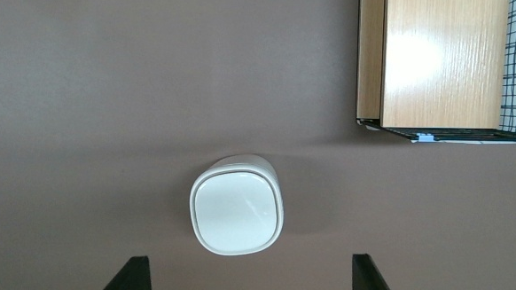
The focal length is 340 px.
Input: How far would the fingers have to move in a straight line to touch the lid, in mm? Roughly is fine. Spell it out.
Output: Three hundred thirty-nine millimetres.
